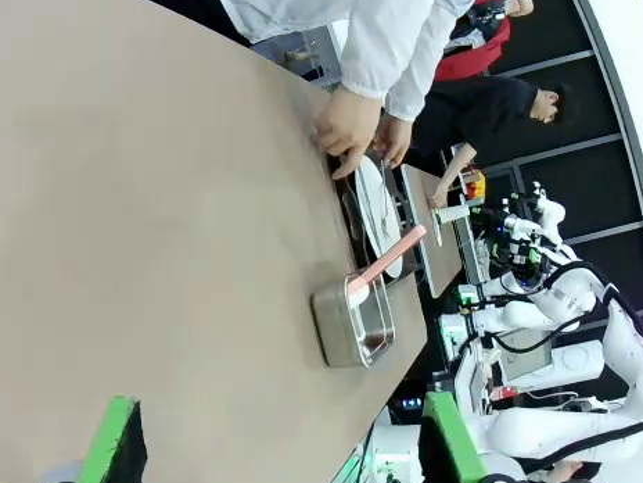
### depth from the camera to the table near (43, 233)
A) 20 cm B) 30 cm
B

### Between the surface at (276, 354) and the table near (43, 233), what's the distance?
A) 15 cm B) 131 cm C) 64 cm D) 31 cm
D

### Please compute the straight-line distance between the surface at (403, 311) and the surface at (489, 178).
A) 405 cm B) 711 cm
A

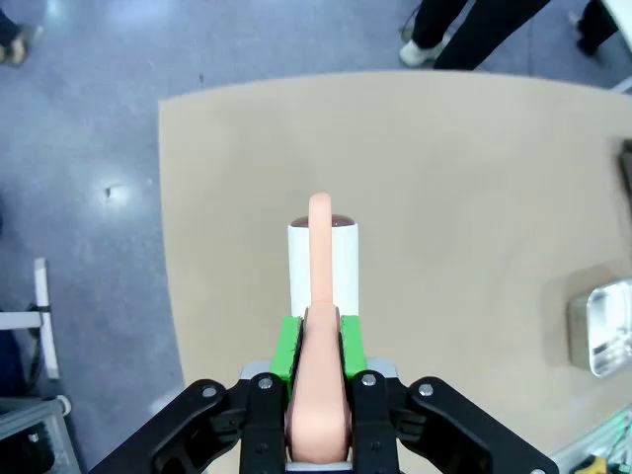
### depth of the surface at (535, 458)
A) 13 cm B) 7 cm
B

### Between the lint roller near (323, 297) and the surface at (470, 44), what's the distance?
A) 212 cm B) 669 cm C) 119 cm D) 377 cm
C

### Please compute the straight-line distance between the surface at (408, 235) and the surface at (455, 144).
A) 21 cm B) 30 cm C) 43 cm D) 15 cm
D

